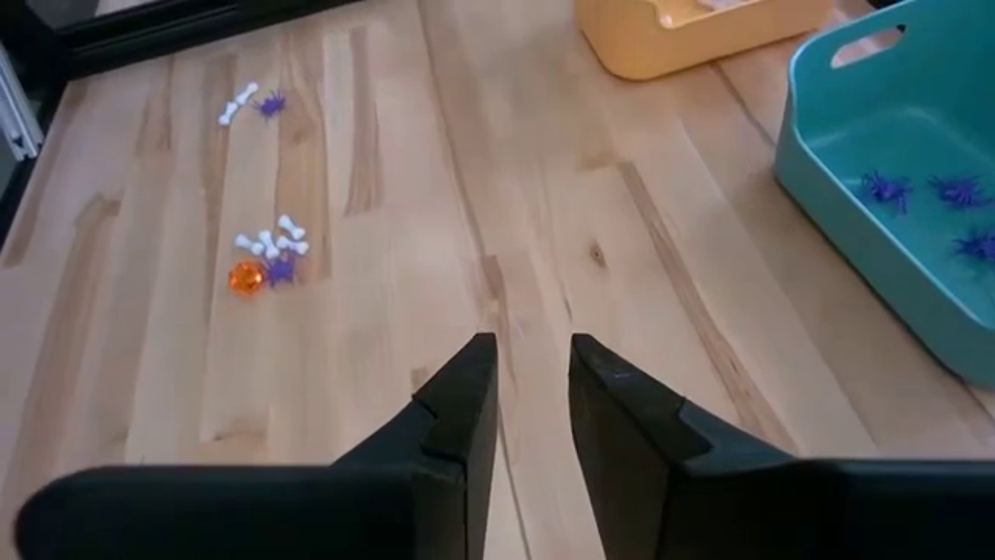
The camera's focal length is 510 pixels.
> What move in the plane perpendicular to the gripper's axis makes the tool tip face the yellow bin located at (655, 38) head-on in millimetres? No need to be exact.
100 millimetres to the right and 87 millimetres up.
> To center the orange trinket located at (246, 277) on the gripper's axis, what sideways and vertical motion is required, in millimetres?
181 millimetres to the left and 67 millimetres down.
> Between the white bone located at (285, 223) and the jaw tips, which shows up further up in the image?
The white bone located at (285, 223).
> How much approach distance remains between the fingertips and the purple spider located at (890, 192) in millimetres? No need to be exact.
Around 203 millimetres.
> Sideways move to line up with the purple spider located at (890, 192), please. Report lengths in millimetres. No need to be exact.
228 millimetres to the right.
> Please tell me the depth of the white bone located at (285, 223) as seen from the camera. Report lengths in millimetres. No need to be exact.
Around 370 millimetres.
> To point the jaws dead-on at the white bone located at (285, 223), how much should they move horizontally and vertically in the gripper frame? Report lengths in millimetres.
164 millimetres to the left and 38 millimetres down.
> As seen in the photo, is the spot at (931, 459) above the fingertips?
No.
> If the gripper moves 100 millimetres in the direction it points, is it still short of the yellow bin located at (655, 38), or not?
Yes.
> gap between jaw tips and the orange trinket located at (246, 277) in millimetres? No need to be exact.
Around 298 millimetres.
